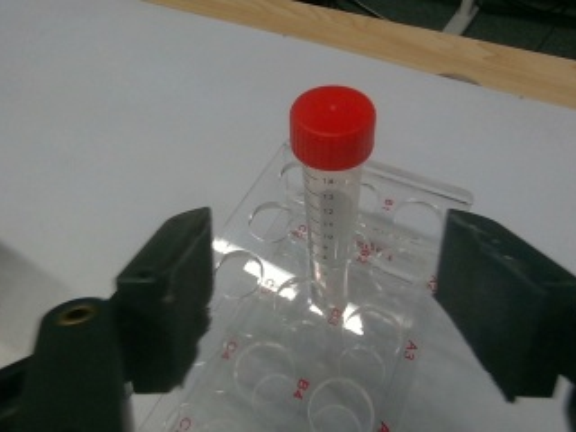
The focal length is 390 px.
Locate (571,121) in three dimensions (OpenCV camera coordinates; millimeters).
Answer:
(194, -65, 265)

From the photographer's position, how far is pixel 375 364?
0.113 m

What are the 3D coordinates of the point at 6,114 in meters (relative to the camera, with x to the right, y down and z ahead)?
(-0.226, -0.082, 0.311)

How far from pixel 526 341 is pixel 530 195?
0.640 feet

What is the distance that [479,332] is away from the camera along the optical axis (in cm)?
8.0

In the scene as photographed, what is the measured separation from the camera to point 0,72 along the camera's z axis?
34.9 centimetres

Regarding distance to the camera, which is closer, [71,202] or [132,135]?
[71,202]

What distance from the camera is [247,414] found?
109 mm

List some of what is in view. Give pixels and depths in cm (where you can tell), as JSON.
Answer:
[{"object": "red-capped tube", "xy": [330, 193], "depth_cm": 10.5}, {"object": "clear rack", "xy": [285, 359]}]

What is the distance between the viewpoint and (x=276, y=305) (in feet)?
0.420

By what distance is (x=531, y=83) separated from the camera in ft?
1.052

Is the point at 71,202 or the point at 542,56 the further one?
the point at 542,56

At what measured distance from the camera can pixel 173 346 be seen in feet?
0.231

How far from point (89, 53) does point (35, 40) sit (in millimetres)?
69

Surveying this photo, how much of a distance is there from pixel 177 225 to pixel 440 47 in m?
0.356

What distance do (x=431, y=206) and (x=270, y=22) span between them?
33.5cm

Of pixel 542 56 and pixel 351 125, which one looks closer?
pixel 351 125

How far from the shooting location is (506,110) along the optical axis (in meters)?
0.276
